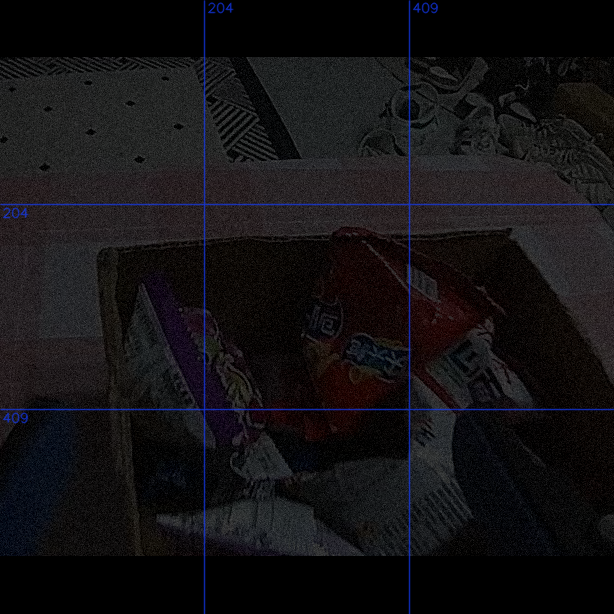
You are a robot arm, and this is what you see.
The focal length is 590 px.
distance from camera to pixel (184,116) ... 5 feet
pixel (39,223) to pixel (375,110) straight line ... 5 feet
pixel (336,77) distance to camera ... 6 feet
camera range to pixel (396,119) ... 5 feet
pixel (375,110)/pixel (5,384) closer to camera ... pixel (5,384)
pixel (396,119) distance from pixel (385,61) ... 2 feet
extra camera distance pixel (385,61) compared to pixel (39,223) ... 5 feet
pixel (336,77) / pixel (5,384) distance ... 6 feet
